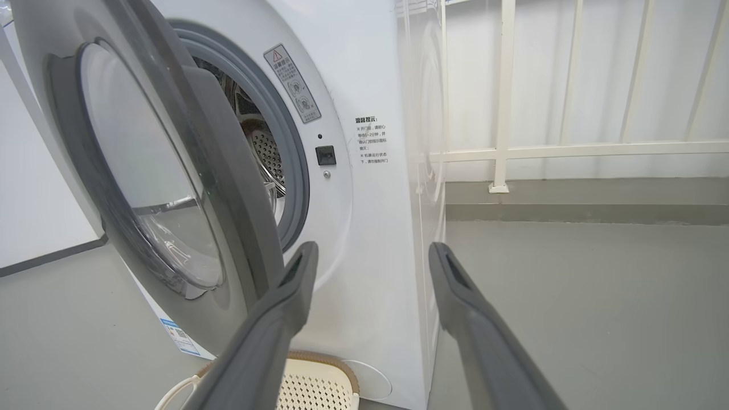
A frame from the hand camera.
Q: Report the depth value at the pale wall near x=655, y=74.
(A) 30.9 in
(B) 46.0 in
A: A
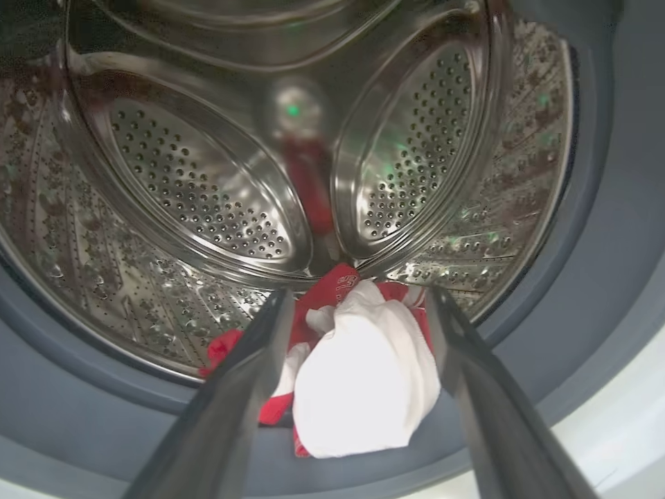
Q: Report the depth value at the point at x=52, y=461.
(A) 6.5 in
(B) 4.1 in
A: A
